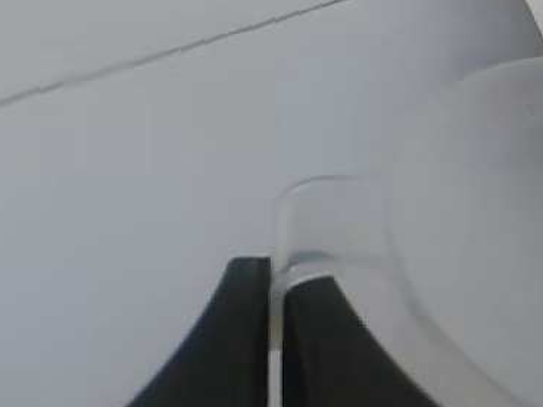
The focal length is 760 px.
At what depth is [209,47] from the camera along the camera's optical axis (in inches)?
19.71

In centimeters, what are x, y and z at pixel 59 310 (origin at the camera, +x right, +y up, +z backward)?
(-12.9, -6.4, -46.9)

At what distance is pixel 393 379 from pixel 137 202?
1.342ft

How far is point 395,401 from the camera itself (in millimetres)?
79

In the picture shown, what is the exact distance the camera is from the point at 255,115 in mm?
497

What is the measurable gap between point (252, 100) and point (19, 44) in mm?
155

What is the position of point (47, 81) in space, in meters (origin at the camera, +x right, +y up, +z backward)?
(-0.145, 0.079, -0.487)

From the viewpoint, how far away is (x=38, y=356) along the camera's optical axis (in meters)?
0.465

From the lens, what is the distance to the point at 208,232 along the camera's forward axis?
482 mm

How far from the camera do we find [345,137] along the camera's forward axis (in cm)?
50.3

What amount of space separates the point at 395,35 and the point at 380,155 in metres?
0.087

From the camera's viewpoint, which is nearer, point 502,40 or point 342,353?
point 342,353

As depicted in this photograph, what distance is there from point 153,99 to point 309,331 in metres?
0.414

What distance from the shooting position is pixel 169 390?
8.3cm

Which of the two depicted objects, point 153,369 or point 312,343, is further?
point 153,369

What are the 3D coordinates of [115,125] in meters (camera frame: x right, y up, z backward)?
(-0.101, 0.051, -0.486)

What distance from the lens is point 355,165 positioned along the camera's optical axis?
50.1 cm

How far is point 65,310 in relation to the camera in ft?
1.541

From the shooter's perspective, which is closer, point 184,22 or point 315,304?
point 315,304

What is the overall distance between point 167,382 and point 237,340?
0.037 feet

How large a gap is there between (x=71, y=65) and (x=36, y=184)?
0.081 metres
